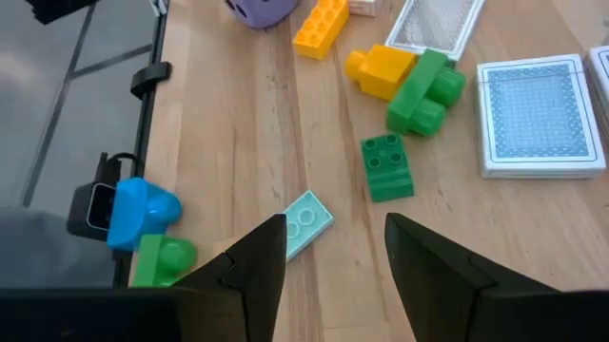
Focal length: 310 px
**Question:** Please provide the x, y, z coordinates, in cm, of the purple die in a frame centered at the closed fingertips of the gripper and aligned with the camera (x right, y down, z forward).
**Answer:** -5.9, -19.5, 23.0

